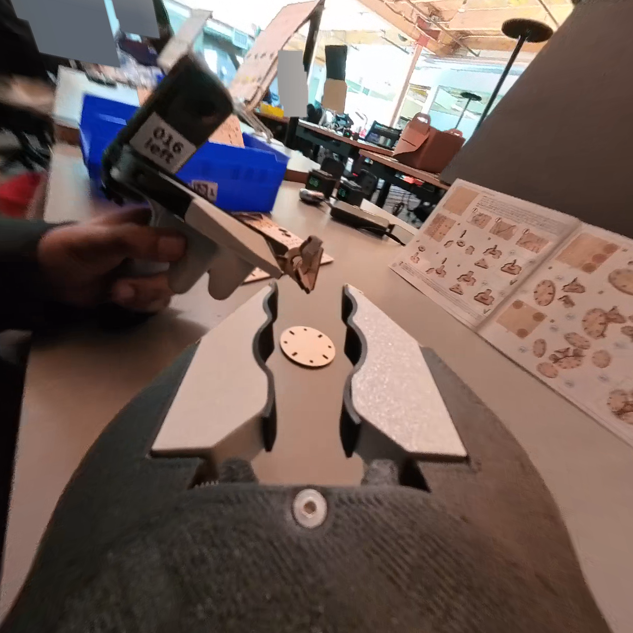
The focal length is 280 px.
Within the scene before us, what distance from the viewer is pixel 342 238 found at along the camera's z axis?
54.4 cm

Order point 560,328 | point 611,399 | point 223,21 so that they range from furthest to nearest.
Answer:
point 223,21 > point 560,328 > point 611,399

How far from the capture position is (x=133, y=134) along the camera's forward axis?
0.667ft

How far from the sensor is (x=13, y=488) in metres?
0.13

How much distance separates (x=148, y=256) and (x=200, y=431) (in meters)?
0.15

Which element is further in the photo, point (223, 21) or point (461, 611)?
point (223, 21)

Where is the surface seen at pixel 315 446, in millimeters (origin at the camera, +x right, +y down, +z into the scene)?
(-1, 86, 192)

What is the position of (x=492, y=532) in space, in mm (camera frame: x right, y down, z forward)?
(31, 38, 52)

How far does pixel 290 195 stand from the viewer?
2.262 feet

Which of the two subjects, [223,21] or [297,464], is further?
[223,21]

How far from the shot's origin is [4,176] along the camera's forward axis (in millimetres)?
1722

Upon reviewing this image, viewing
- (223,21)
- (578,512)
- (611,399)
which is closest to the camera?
(578,512)

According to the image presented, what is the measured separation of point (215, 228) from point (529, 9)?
273.12 inches

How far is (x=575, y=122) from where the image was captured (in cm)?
37.1

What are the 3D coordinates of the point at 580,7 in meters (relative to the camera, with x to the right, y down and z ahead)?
(0.371, -0.437, 0.401)

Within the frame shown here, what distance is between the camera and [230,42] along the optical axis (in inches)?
174.45

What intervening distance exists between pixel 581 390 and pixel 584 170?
0.873ft

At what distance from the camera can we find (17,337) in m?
0.20

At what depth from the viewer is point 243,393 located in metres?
0.08

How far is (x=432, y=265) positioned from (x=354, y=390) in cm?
41.8

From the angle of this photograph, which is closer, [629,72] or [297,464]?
[297,464]

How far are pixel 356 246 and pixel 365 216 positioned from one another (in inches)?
4.93

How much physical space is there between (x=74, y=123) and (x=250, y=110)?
67.7 cm
